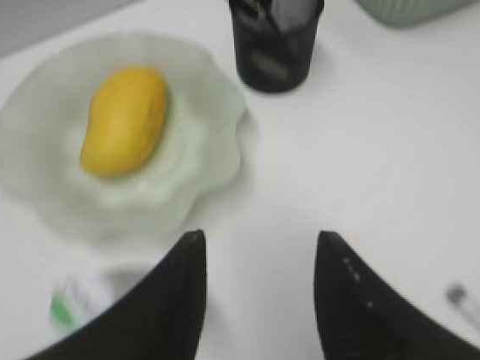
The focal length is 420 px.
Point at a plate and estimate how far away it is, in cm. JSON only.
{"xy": [27, 129], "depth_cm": 37.0}
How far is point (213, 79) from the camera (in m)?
0.379
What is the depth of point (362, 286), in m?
0.087
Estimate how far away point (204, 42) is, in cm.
46.2
